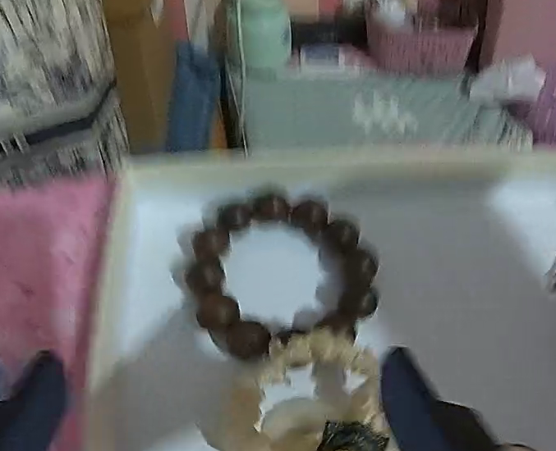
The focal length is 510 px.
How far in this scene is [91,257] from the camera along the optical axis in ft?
0.801

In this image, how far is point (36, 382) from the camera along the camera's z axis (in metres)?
0.092

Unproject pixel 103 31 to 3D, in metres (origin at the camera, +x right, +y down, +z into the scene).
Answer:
(-0.184, -0.211, 0.498)

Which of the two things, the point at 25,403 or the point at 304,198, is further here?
the point at 304,198

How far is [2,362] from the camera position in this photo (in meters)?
0.197

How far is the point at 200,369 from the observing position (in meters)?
0.219

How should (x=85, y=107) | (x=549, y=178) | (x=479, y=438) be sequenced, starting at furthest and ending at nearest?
1. (x=85, y=107)
2. (x=549, y=178)
3. (x=479, y=438)

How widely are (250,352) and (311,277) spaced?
0.055 meters

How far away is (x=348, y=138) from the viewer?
0.759 m

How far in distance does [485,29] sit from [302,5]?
336mm

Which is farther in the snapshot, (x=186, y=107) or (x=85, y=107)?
(x=186, y=107)

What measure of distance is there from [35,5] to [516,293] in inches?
17.80

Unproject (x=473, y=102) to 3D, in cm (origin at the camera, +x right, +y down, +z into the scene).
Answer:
(34.4, -21.3, 82.3)

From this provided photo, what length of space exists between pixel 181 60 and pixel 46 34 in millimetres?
491

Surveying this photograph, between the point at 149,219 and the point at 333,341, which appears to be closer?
the point at 333,341

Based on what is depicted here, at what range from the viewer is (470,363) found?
0.224 meters

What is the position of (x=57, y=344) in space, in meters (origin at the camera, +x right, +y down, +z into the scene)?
(-0.100, 0.055, 0.211)

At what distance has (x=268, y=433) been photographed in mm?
180

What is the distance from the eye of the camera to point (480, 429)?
0.084 m

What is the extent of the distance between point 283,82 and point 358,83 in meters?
0.129

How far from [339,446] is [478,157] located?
0.170 metres

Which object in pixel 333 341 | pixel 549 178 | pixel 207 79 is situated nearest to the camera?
pixel 333 341

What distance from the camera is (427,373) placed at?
0.220 meters
